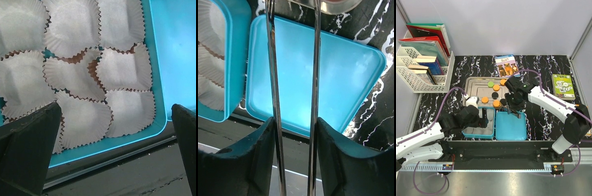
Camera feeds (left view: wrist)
From the tips of the fingers, how far is it to the teal box seen at (x=154, y=63) in centimeters? Digits only. Answer: 10.5
